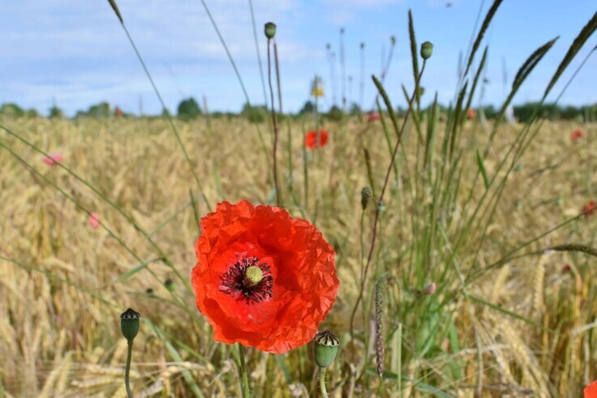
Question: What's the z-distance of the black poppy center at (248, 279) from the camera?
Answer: 36.4 cm.

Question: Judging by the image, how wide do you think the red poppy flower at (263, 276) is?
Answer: 6.7 cm.

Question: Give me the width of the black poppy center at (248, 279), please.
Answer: 2.3 cm.

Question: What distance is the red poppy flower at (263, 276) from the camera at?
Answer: 37.0 cm.

